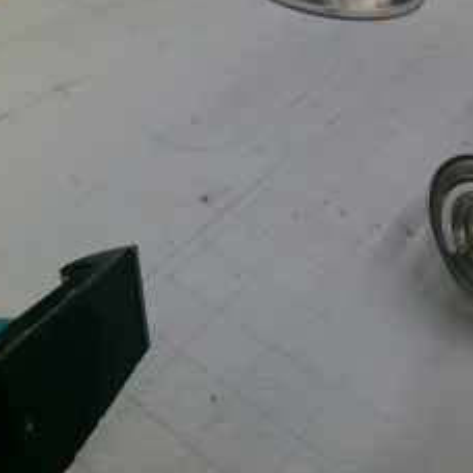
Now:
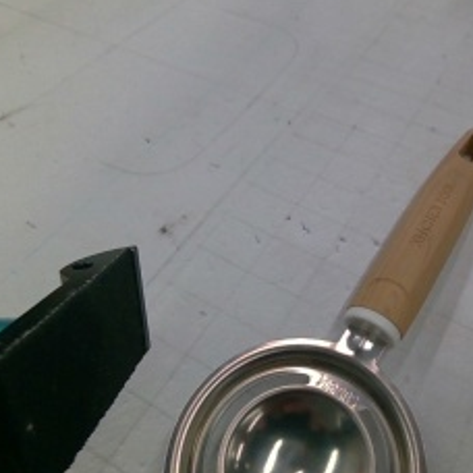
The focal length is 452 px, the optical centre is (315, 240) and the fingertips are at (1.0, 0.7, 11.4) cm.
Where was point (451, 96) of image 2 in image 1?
out of view
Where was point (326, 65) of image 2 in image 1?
[366, 79]
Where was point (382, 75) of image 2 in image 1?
[419, 93]
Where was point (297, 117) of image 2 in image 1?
[338, 118]
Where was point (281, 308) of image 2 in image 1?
[315, 279]
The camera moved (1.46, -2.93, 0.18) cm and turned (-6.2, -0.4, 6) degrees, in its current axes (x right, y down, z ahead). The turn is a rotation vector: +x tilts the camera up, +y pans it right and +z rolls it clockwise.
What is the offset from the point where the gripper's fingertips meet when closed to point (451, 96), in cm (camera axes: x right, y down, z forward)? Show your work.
In image 1: out of view, so can't triangulate
Depth: about 24.8 cm
Right of the camera = (x - centre x) * depth / focal length = (451 - 315) * 24.8 / 452 = 7.5 cm
Down from the camera = (y - centre y) * depth / focal length = (96 - 240) * 24.8 / 452 = -7.9 cm
Offset = (right, down, depth) - fingertips = (7.5, -7.9, 24.8) - (1.0, 0.7, 11.4) = (6.5, -8.6, 13.4) cm
Between the fingers? no
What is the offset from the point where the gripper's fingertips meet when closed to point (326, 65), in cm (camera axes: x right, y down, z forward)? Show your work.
In image 1: (366, 79)
Lens distortion: small
With the camera's turn undone = (366, 79) rotated by (6.2, 0.4, -6) degrees = (351, 16)
Disparity in y = 16 - 65 = -49 px
Pixels from centre = 16 - 240 = -224 px
Depth = (focal length * move down - pixels from centre * move ahead) / disparity = (452 * (-2.93) - (-224) * 0.18) / (-49) = (-1324.36 - (-40.32)) / (-49) = -1284.04 / (-49) = 26.2 cm
Right of the camera = (x - centre x) * depth / focal length = (326 - 315) * 26.2 / 452 = 0.6 cm
Down from the camera = (y - centre y) * depth / focal length = (65 - 240) * 26.2 / 452 = -10.1 cm
Offset = (right, down, depth) - fingertips = (0.6, -10.1, 26.2) - (1.0, 0.7, 11.4) = (-0.4, -10.8, 14.8) cm
Between the fingers? no
